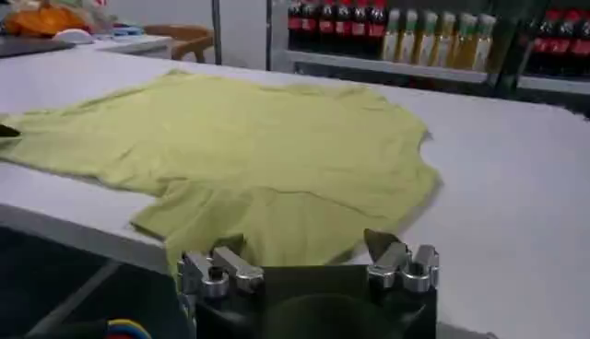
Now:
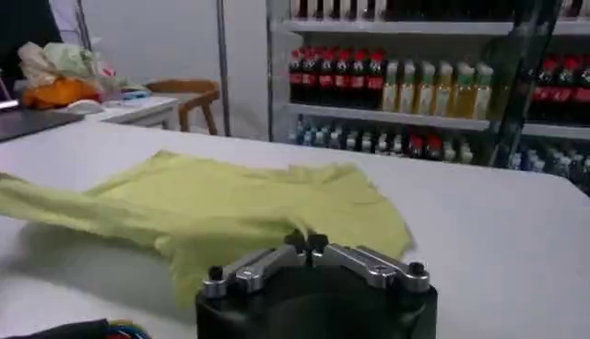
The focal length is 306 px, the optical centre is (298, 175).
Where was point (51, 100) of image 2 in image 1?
[37, 29]
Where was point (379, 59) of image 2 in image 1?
[381, 5]
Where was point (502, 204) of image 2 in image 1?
[507, 123]
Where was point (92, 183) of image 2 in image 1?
[99, 94]
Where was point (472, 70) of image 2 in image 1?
[474, 19]
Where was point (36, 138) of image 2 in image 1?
[28, 60]
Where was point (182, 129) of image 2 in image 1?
hidden
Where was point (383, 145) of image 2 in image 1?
hidden
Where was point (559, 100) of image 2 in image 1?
[557, 53]
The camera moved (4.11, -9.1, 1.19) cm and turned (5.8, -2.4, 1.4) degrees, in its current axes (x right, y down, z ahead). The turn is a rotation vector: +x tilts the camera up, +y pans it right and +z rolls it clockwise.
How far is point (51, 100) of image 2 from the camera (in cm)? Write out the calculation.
In image 1: (37, 29)
Lens distortion: small
Without the rotation = (37, 29) rotated by (-5.8, 2.4, -1.4) degrees = (65, 75)
Disparity in y = 75 - 100 = -25 px
Pixels from centre = 75 - 175 = -100 px
Depth = (focal length × move down - pixels from centre × move ahead) / disparity = (306 × (-9.1) - (-100) × 1.19) / (-25) = (-2784.6 - (-119)) / (-25) = -2665.6 / (-25) = 106.6 cm
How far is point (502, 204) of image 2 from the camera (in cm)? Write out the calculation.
In image 1: (507, 123)
Lens distortion: small
Without the rotation = (507, 123) rotated by (-5.8, 2.4, -1.4) degrees = (522, 148)
Disparity in y = 148 - 204 = -56 px
Pixels from centre = 148 - 175 = -27 px
Depth = (focal length × move down - pixels from centre × move ahead) / disparity = (306 × (-9.1) - (-27) × 1.19) / (-56) = (-2784.6 - (-32.13)) / (-56) = -2752.47 / (-56) = 49.2 cm
